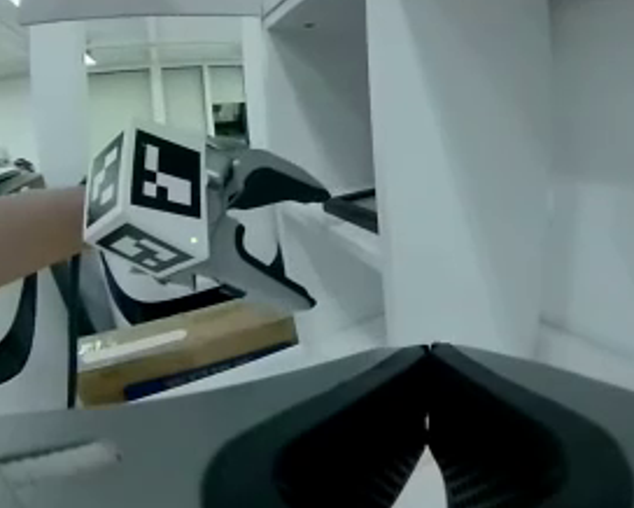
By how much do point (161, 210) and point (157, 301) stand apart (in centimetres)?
92.7

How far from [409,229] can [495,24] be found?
0.656 ft

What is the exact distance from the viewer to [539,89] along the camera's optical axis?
0.28 m

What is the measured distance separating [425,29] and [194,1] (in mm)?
327

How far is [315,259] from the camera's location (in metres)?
0.56

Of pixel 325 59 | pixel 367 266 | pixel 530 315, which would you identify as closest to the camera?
pixel 530 315

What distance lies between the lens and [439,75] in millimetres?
234

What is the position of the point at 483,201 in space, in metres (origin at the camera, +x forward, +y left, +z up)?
(0.293, -0.149, 0.045)

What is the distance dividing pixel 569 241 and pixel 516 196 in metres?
0.12

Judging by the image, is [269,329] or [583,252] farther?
[269,329]

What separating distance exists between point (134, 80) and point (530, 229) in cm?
673.0

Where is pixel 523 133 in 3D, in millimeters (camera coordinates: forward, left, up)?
(290, -199, 115)

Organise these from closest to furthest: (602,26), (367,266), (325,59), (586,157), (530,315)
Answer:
(602,26) → (586,157) → (530,315) → (325,59) → (367,266)

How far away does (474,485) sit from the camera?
8.9 centimetres

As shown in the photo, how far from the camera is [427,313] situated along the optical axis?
30.7cm

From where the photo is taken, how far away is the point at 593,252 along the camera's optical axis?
0.33m

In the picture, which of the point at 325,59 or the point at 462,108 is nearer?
the point at 462,108

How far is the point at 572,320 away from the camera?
389 mm

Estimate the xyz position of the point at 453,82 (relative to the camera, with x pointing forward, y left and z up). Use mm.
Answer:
(240, -102, 135)

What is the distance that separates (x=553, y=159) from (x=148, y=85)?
672.1 centimetres

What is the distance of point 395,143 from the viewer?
242 millimetres

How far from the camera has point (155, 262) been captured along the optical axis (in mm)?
255

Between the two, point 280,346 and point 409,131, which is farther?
point 280,346
